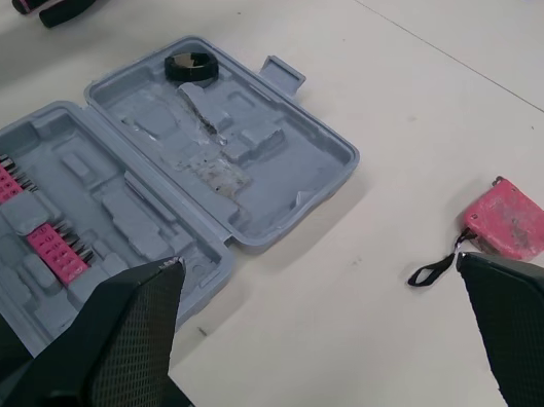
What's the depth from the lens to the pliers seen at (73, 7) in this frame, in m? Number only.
0.398
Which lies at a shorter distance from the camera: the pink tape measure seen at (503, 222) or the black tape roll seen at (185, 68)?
pink tape measure
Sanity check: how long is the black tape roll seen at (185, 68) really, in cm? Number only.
4.6
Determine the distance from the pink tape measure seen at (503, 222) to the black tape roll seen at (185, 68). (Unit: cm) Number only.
28.1
